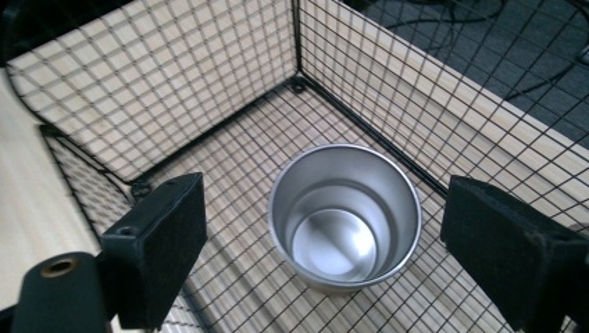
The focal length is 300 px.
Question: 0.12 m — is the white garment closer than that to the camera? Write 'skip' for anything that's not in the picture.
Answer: skip

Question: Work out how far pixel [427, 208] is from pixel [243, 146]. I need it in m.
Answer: 0.168

